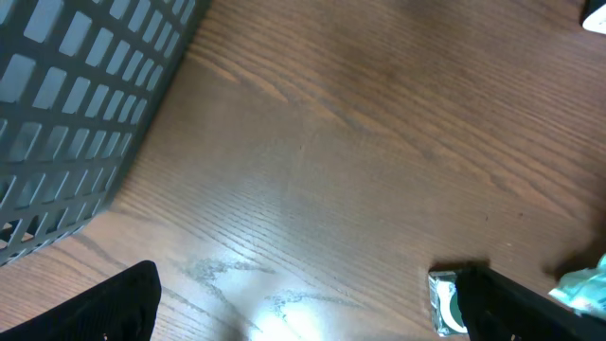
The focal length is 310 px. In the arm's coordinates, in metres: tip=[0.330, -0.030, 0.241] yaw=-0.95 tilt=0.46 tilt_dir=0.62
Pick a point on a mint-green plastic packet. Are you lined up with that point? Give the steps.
Mint-green plastic packet: pixel (579, 292)
Where the gripper would land: (304, 202)
Error right in the image ~ 0.287 m
Error up in the image ~ -0.089 m
Image right, in the arm's axes = (cos(yaw), sin(yaw)) = (cos(-0.95), sin(-0.95)) = (0.582, -0.813)
Image up, in the arm's axes = (-sin(yaw), cos(yaw)) = (0.813, 0.582)
Move = error right * image right + error up * image up = 0.287 * (0.582, -0.813) + (-0.089) * (0.813, 0.582) = (0.095, -0.285) m
Target = tip + move = (0.330, -0.030) + (0.095, -0.285) = (0.425, -0.315) m
Length of the move = sqrt(0.095**2 + (-0.285)**2) = 0.300 m
Lined up (within 0.02 m)? 0.300 >= 0.02, so no
